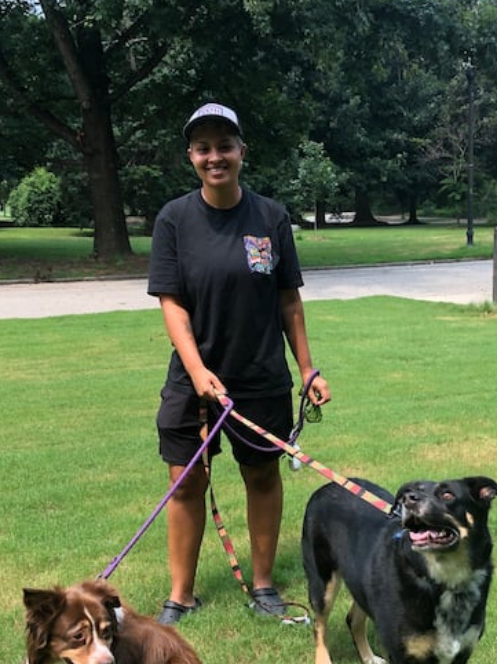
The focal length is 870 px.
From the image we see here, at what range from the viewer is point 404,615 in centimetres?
299

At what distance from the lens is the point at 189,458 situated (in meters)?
4.35

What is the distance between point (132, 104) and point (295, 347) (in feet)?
80.4

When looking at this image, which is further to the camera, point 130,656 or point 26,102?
point 26,102

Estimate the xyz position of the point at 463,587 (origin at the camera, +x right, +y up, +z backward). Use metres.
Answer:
(0.74, -0.88, -2.91)

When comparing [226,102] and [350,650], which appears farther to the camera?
[226,102]

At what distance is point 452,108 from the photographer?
5438 centimetres

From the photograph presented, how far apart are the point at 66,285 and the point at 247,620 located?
17.9m

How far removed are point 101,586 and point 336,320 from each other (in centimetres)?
1211

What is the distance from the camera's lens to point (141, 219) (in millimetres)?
55817

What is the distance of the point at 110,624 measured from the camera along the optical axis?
2690 mm

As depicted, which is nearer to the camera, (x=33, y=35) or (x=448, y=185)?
(x=33, y=35)

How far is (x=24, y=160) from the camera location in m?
31.5

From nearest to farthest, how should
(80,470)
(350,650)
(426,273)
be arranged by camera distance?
(350,650) → (80,470) → (426,273)

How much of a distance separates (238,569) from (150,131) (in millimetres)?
26961

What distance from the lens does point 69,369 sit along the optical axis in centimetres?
1072

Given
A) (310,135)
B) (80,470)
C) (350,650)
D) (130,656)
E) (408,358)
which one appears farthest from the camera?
(310,135)

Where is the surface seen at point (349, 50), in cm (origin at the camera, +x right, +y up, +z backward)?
(292, 809, -2571)

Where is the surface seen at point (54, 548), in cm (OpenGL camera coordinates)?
(-115, -128, -507)

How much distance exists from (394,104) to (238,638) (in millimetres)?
51560

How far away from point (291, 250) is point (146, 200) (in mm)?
41041

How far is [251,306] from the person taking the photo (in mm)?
4166

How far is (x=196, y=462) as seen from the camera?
166 inches
